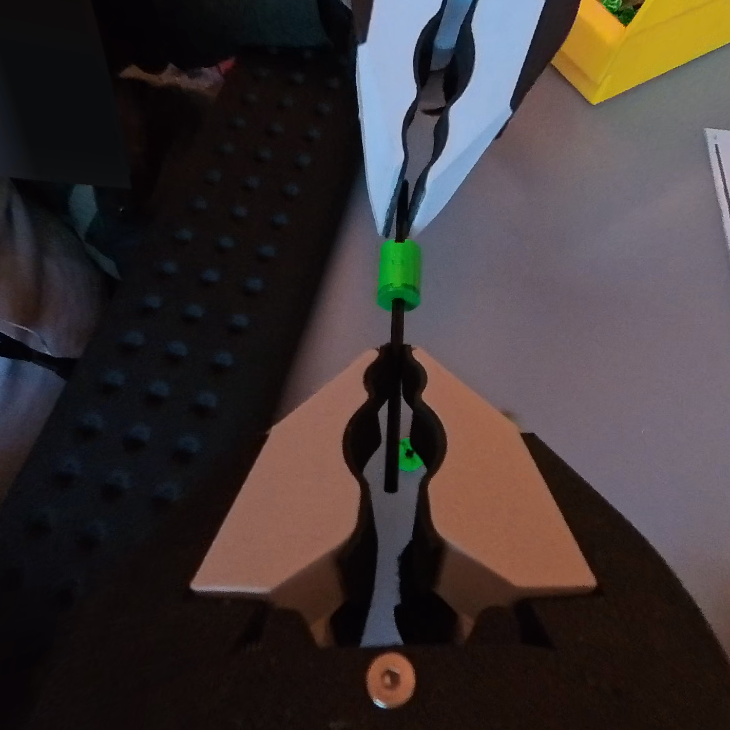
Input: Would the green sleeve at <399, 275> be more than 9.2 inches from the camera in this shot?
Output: nope
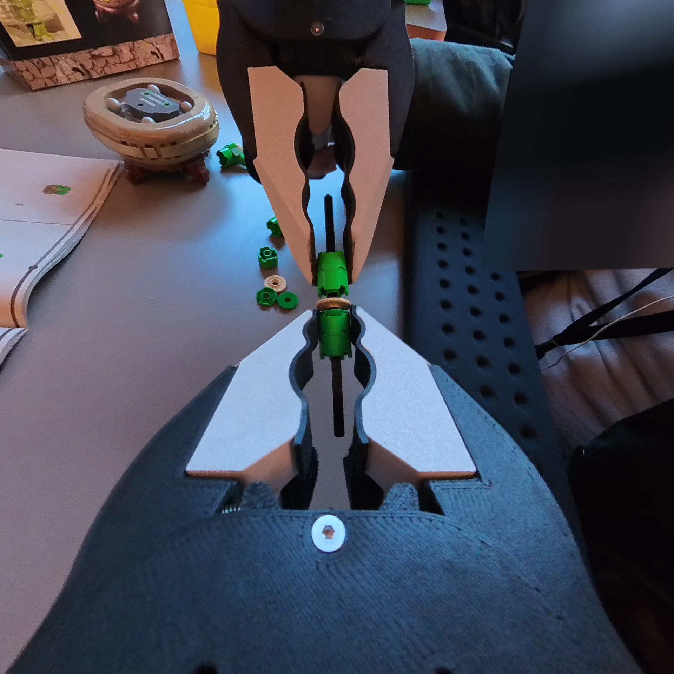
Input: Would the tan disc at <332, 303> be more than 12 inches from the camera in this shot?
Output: nope
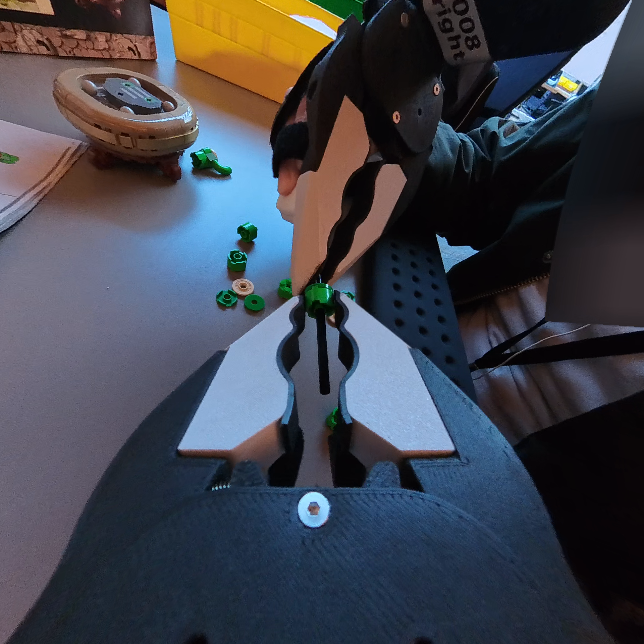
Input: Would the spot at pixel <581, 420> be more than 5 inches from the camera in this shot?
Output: yep
